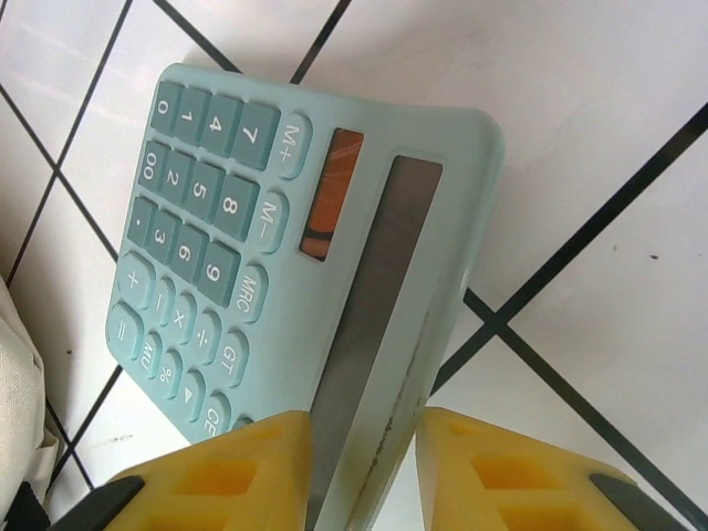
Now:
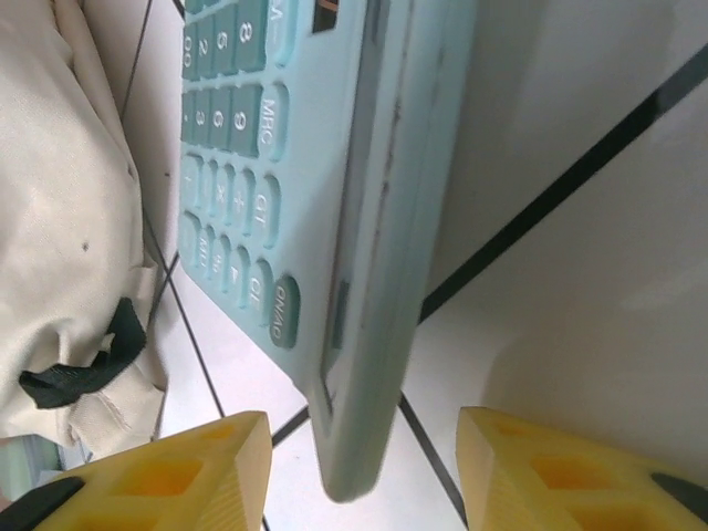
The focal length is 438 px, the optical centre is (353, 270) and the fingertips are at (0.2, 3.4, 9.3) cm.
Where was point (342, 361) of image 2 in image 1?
out of view
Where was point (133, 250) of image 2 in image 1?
[35, 437]
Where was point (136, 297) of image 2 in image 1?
[35, 478]
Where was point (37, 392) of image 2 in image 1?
out of view
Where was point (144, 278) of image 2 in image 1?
[44, 457]
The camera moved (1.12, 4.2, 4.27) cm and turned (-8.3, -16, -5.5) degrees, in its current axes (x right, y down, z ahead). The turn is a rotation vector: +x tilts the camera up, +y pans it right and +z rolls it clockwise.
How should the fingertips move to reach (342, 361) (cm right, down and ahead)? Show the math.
In image 1: out of view, so can't triangulate
Depth ≈ 7.2 cm
Right of the camera = (x - centre x) * depth / focal length = (342 - 353) * 7.2 / 438 = -0.2 cm
Down from the camera = (y - centre y) * depth / focal length = (361 - 270) * 7.2 / 438 = 1.5 cm
Offset = (right, down, depth) - fingertips = (-0.2, 1.5, 7.2) - (0.2, 3.4, 9.3) = (-0.4, -1.9, -2.1) cm
If I closed now, would that point be between the fingertips? no
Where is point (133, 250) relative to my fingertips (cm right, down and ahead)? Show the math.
In image 1: (35, 437)
Lens distortion: small
Corrected for the turn = (35, 437) rotated by (8.3, 16, 5.5) degrees = (192, 329)
Shift in y = 329 - 250 = 79 px
Pixels from centre = 329 - 270 = 59 px
Depth = (focal length * move down - pixels from centre * move ahead) / shift = (438 * 4.2 - 59 * 4.27) / 79 = (1839.6 - 251.93) / 79 = 1587.67 / 79 = 20.1 cm
Right of the camera = (x - centre x) * depth / focal length = (133 - 353) * 20.1 / 438 = -10.1 cm
Down from the camera = (y - centre y) * depth / focal length = (250 - 270) * 20.1 / 438 = -0.9 cm
Offset = (right, down, depth) - fingertips = (-10.1, -0.9, 20.1) - (0.2, 3.4, 9.3) = (-10.3, -4.3, 10.8) cm
If I closed now, would that point be between the fingertips? no
